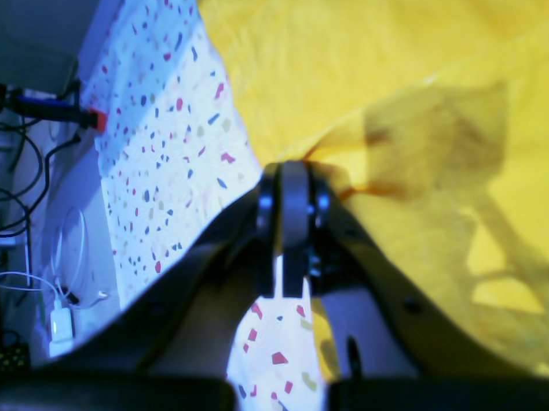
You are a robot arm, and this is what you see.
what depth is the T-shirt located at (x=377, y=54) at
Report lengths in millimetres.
167 mm

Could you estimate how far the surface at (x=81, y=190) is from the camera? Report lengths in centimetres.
54 cm

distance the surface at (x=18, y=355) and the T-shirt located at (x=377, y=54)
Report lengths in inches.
42 in

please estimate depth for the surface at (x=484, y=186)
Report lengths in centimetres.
12 cm

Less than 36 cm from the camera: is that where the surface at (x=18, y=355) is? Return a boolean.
False

